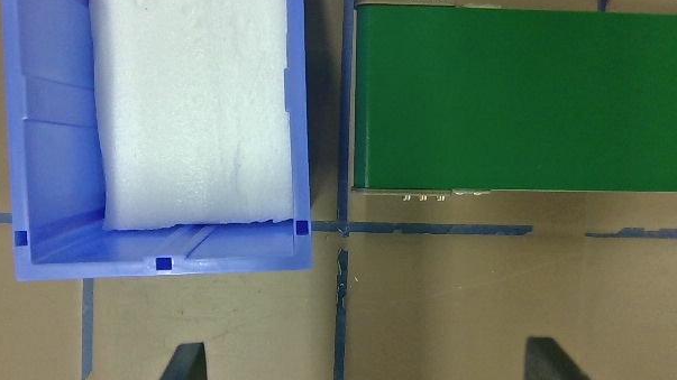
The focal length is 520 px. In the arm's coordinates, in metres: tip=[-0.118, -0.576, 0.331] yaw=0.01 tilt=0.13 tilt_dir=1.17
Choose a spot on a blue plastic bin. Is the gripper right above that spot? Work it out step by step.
Blue plastic bin: pixel (62, 242)
Going straight down, the gripper lands at: (319, 228)
Offset right in the image ≈ -0.198 m
Offset up in the image ≈ 0.005 m (measured in the arm's xy plane; from this camera angle, the point appears below the landing spot)
Image right, in the arm's axes = (cos(yaw), sin(yaw)) = (cos(0.01), sin(0.01)) = (1.000, 0.010)
Image up, in the arm's axes = (-sin(yaw), cos(yaw)) = (-0.010, 1.000)
Move = offset right × image right + offset up × image up = -0.198 × (1.000, 0.010) + 0.005 × (-0.010, 1.000) = (-0.198, 0.003) m
Goal = tip + move = (-0.118, -0.576) + (-0.198, 0.003) = (-0.316, -0.573) m
Length of the move = √((-0.198)² + 0.003²) = 0.198 m
Lined up (within 0.02 m)? 0.198 ≥ 0.02, so no
